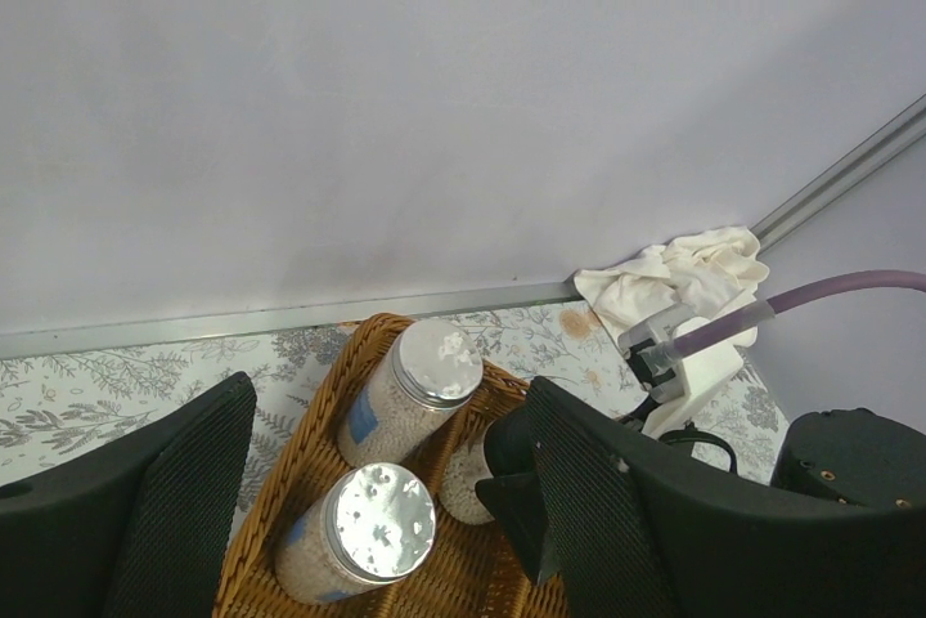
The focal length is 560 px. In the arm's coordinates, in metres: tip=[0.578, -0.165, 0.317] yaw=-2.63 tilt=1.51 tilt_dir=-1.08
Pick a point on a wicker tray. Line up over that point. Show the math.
Wicker tray: at (467, 582)
Where the gripper would land: (243, 586)
Offset right in the picture ≈ 0.169 m
Offset up in the picture ≈ 0.014 m
Picture right, in the arm's axes = (cos(yaw), sin(yaw)) = (cos(-2.63), sin(-2.63)) = (-0.872, -0.490)
Picture up, in the arm's axes = (-sin(yaw), cos(yaw)) = (0.490, -0.872)
Move = offset right × picture right + offset up × picture up = 0.169 × (-0.872, -0.490) + 0.014 × (0.490, -0.872) = (-0.141, -0.095) m
Target = tip + move = (0.578, -0.165) + (-0.141, -0.095) = (0.437, -0.260) m
Length of the move = √((-0.141)² + (-0.095)²) = 0.170 m
Lined up already (within 0.02 m)? 0.170 ≥ 0.02, so no
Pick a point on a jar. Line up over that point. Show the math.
Jar: at (358, 543)
Where the gripper would land: (243, 586)
Offset right in the picture ≈ 0.036 m
Offset up in the picture ≈ -0.004 m
Picture right, in the arm's axes = (cos(yaw), sin(yaw)) = (cos(-2.63), sin(-2.63)) = (-0.872, -0.490)
Picture up, in the arm's axes = (-sin(yaw), cos(yaw)) = (0.490, -0.872)
Move = offset right × picture right + offset up × picture up = 0.036 × (-0.872, -0.490) + (-0.004) × (0.490, -0.872) = (-0.033, -0.014) m
Target = tip + move = (0.578, -0.165) + (-0.033, -0.014) = (0.545, -0.179) m
Length of the move = √((-0.033)² + (-0.014)²) = 0.036 m
Lined up already (within 0.02 m)? 0.036 ≥ 0.02, so no
